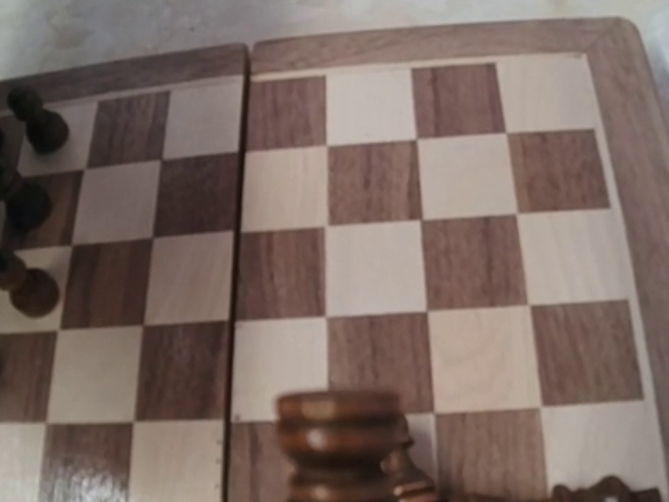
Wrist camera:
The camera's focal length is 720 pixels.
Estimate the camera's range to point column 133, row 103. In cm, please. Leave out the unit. 25.9
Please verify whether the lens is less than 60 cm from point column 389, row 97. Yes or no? Yes.
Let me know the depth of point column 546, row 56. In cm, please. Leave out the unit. 24.4
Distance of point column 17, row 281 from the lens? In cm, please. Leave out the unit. 20.9
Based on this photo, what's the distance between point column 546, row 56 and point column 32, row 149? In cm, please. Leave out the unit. 19.1
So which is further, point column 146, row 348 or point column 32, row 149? point column 32, row 149
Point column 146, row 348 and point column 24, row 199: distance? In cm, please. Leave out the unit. 6.9
